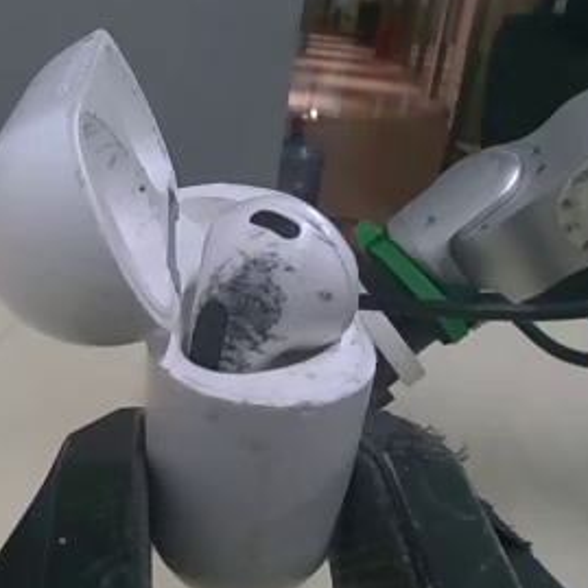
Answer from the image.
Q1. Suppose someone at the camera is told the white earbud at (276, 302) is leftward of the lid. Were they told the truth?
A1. no

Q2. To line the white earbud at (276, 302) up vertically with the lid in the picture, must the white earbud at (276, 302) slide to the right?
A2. no

